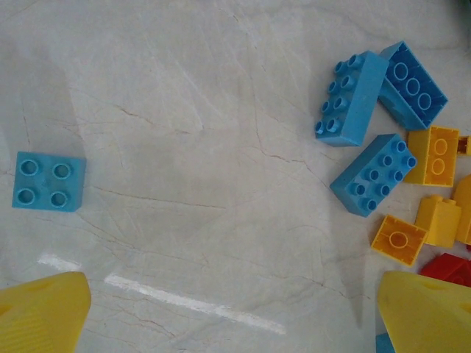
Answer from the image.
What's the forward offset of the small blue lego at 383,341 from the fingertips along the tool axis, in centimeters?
9.6
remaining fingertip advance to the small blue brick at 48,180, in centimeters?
7.7
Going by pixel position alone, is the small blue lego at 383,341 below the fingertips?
yes
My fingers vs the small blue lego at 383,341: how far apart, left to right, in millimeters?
right: 135
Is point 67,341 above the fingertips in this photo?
no
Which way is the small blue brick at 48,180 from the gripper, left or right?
left
